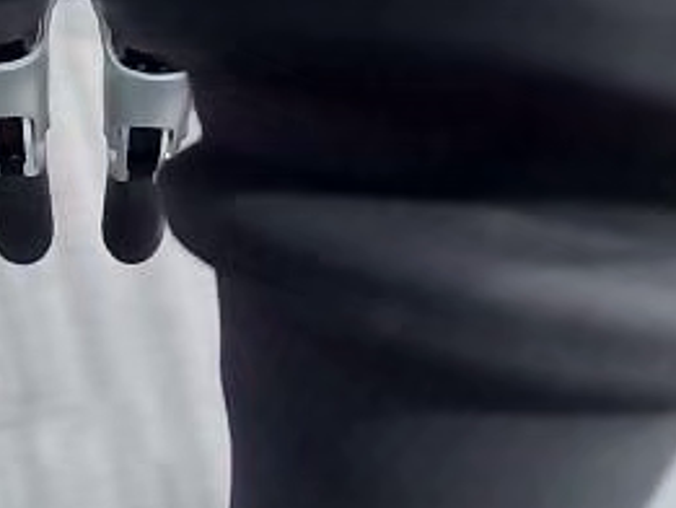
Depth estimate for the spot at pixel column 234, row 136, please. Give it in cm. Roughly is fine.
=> 7
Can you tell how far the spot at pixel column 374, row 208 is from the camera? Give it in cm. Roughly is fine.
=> 6
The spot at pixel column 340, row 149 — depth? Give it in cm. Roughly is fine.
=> 6
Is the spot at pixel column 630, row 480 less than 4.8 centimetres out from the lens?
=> nope
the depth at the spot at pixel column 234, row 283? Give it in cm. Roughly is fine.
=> 7
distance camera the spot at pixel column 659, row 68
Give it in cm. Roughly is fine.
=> 6
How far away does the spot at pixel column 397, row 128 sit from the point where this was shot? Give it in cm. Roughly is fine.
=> 6
